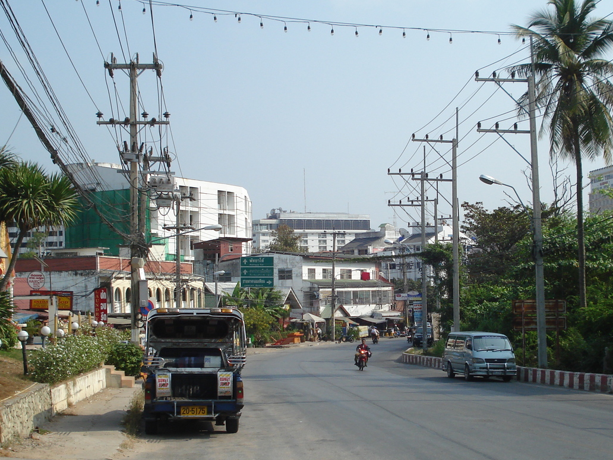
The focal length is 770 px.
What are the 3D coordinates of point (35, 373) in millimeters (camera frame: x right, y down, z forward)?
(-5854, 3118, 17021)

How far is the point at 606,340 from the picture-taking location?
29.9 meters

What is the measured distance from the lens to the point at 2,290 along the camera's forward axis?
2054 cm

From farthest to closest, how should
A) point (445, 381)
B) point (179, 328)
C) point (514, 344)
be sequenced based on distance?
1. point (514, 344)
2. point (445, 381)
3. point (179, 328)

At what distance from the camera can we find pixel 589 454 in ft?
34.6

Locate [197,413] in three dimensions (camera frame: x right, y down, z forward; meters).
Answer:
(-1.98, 3.35, 14.12)

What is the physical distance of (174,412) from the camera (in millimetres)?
14085

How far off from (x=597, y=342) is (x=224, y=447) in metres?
21.2

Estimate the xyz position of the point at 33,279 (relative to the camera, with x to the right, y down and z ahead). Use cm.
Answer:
(-1070, 194, 3093)

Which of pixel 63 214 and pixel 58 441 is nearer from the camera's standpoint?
pixel 58 441

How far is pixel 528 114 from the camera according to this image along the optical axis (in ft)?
104

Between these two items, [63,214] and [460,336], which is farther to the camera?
[460,336]

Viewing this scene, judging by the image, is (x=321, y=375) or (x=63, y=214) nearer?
(x=63, y=214)

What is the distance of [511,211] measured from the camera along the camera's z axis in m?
54.1

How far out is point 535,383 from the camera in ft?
96.2

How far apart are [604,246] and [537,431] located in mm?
28656

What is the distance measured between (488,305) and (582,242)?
52.3ft

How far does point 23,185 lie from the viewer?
20.4m

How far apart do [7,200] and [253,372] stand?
61.3 feet

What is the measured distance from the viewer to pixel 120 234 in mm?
25407

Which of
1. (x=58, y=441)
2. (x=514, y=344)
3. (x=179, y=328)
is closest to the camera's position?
(x=58, y=441)

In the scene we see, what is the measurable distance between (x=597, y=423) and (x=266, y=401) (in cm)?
980

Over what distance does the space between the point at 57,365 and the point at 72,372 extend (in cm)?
134
